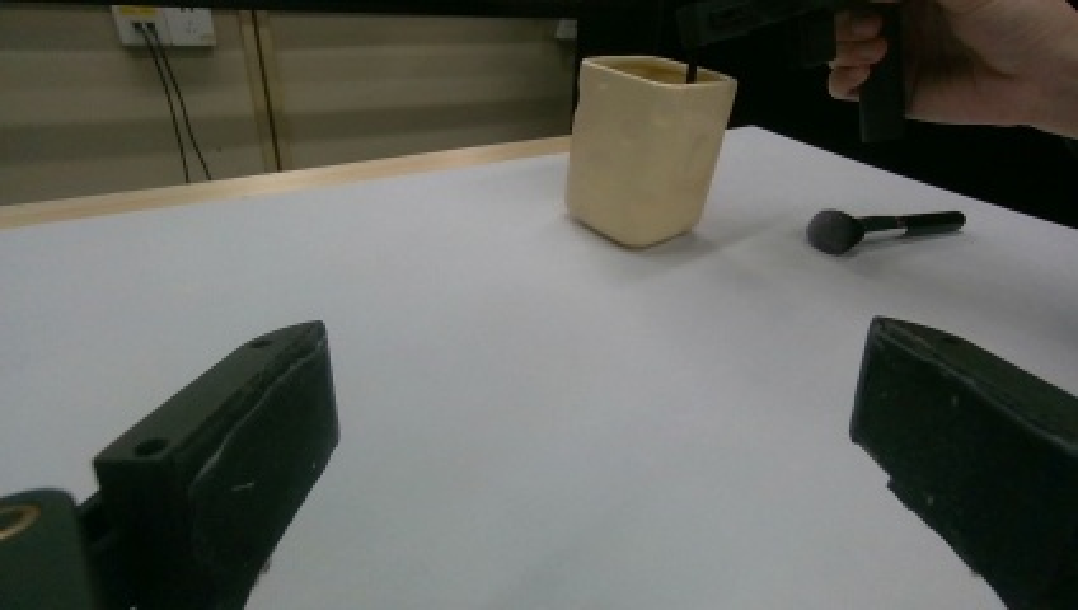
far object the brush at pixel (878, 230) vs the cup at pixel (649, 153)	The brush.
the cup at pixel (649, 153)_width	9.6 centimetres.
